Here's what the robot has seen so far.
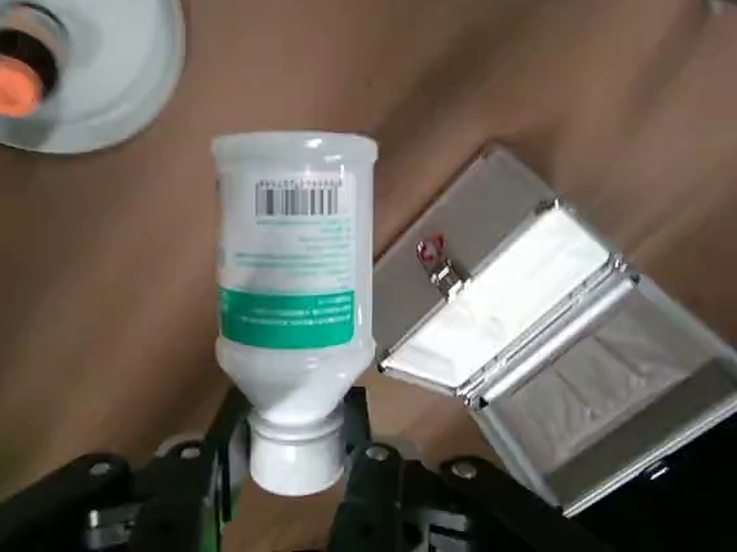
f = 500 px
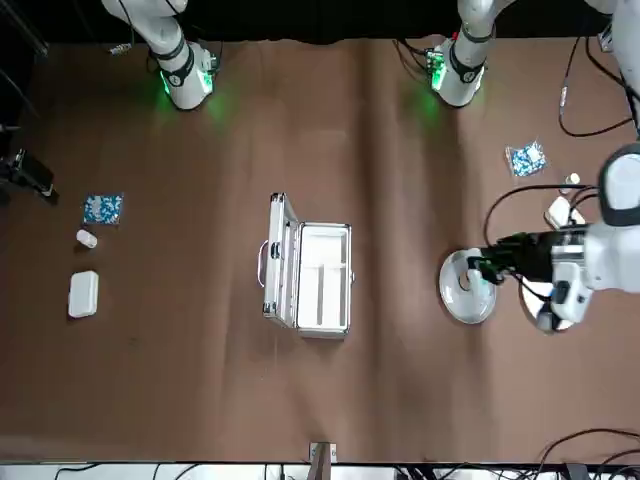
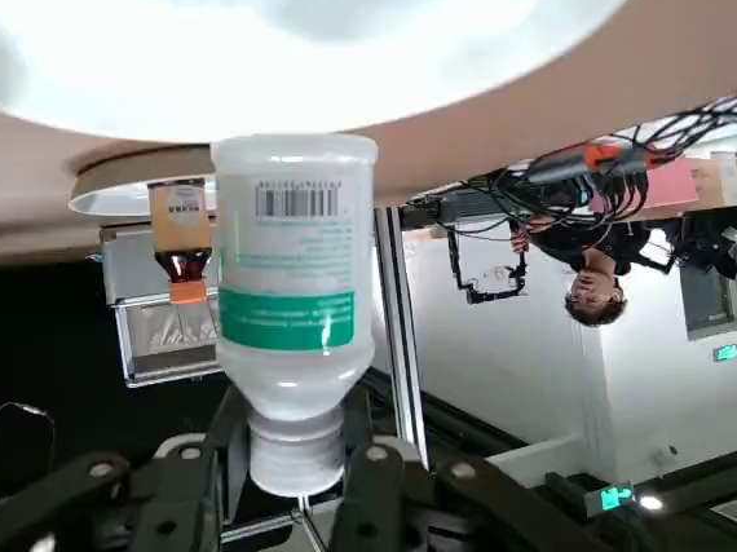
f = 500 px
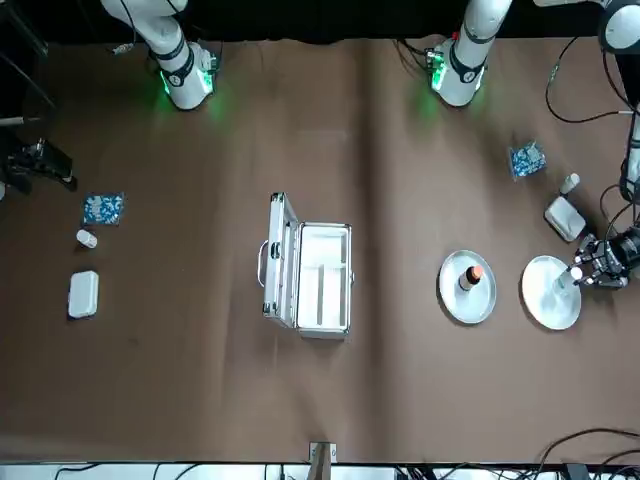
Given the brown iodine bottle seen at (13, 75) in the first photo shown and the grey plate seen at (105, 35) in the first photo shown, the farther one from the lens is the grey plate.
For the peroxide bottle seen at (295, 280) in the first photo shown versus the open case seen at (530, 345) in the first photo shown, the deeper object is the open case.
